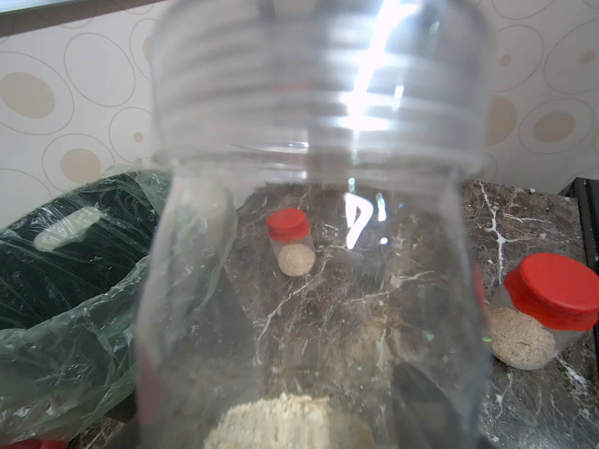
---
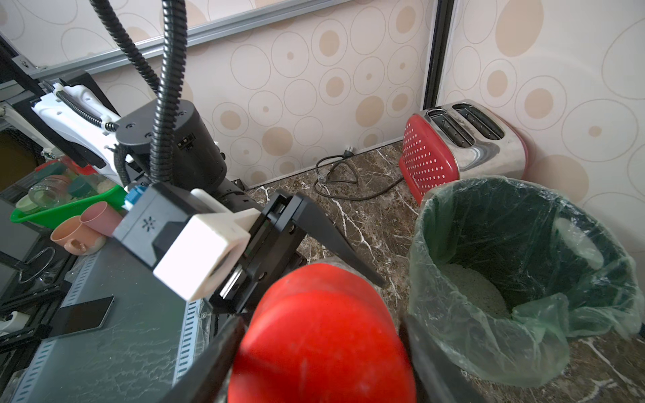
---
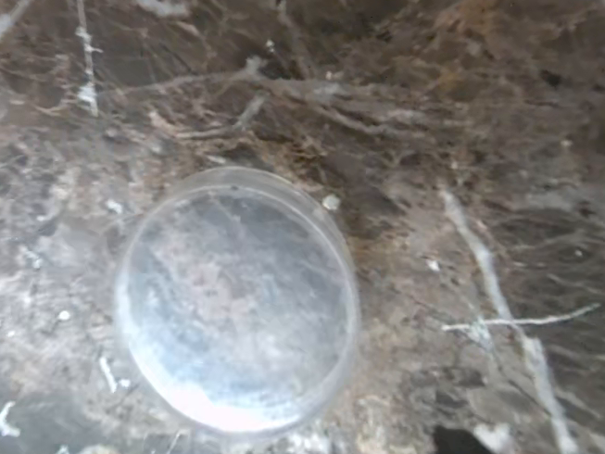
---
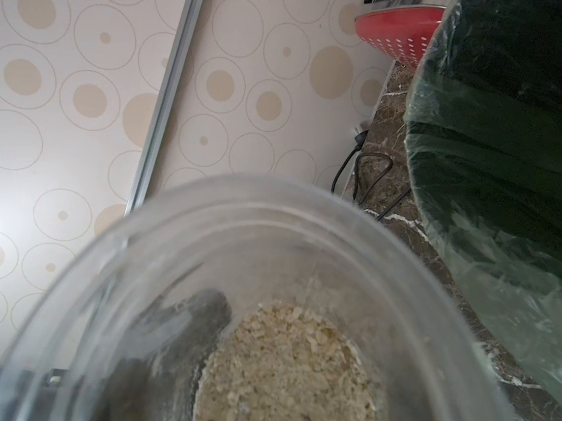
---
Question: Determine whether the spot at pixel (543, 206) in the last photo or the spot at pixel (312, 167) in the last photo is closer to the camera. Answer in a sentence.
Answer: Looking at the spot at pixel (543, 206) in the last photo and the spot at pixel (312, 167) in the last photo, what sits nearer the lens is the spot at pixel (543, 206) in the last photo.

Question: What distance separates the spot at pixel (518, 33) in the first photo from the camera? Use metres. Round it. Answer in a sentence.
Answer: Looking through the camera, the spot at pixel (518, 33) in the first photo is about 0.45 metres away.

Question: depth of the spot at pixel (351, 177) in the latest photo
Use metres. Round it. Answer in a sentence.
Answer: The depth at the spot at pixel (351, 177) in the latest photo is 0.72 metres.

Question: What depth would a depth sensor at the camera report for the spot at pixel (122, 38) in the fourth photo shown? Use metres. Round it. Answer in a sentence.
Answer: The spot at pixel (122, 38) in the fourth photo shown has a depth from the camera of 0.57 metres.

